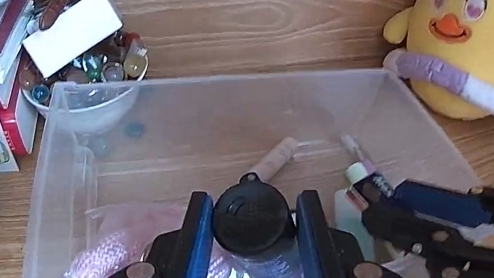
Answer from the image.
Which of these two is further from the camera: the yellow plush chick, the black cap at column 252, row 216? The more distant is the yellow plush chick.
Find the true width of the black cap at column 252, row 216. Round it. Looks like 1 inch.
